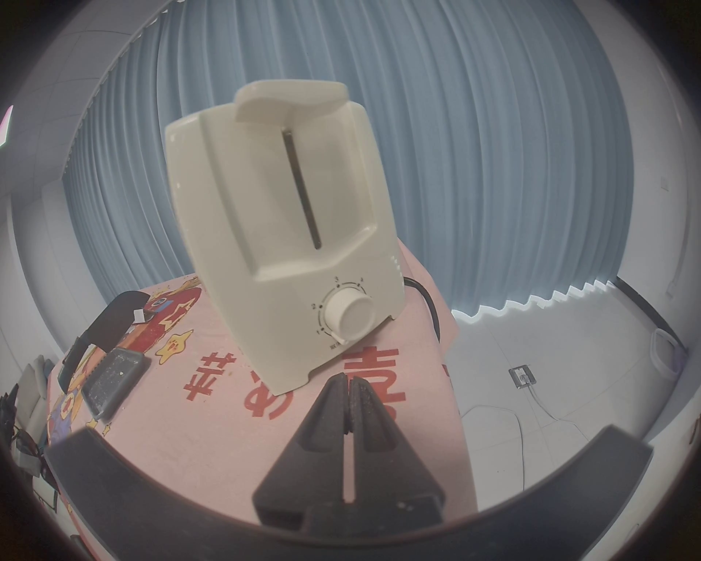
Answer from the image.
What gripper opening do I need for the round dial located at <349, 310> in mm? Reply in plain English. In reality, the round dial located at <349, 310> is 28 mm wide.
how far away is the round dial located at <349, 310> from the camera in this shot
Report lengths in mm. Reply in plain English. The depth of the round dial located at <349, 310> is 98 mm.
